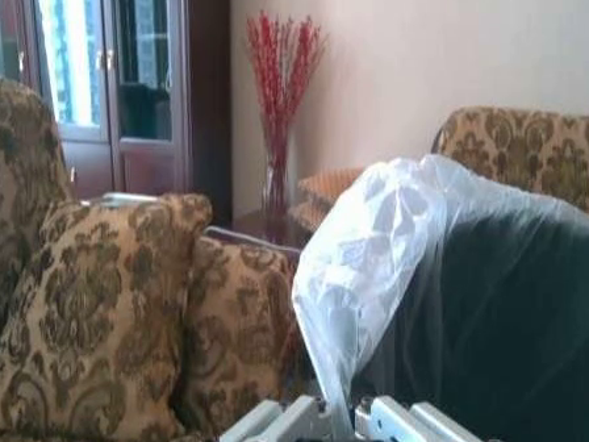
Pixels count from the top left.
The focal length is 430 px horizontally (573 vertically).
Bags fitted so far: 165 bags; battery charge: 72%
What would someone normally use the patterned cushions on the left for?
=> Leaning on for comfort
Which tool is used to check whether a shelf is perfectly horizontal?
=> A spirit level
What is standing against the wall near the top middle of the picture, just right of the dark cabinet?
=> It is a clear vase holding tall red decorative branches.
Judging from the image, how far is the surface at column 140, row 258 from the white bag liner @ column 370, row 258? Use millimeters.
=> My estimate is 752 mm.
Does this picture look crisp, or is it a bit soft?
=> It looks a bit soft, with fine details slightly blurred.
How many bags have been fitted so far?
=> 165 bags
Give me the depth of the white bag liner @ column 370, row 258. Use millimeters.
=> That's 201 mm.
